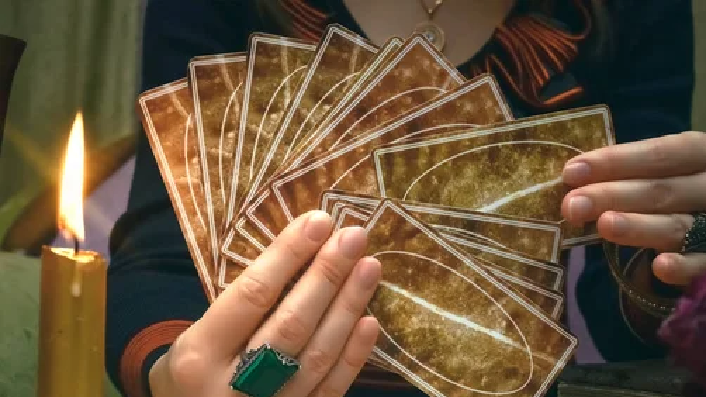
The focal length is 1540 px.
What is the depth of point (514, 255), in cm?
66.7
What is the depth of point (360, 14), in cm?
93.4
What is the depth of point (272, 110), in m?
0.690
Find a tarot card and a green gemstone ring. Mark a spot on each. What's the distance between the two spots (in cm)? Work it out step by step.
Tarot card: at (359, 152), depth ≈ 67.1 cm
Green gemstone ring: at (263, 373), depth ≈ 63.4 cm
Offset across the image ≈ 10.1 cm
Depth offset = 67.1 − 63.4 = 3.7 cm
Total distance = √(offset across the image² + depth offset²) = √(10.1² + 3.7²) = 10.8 cm
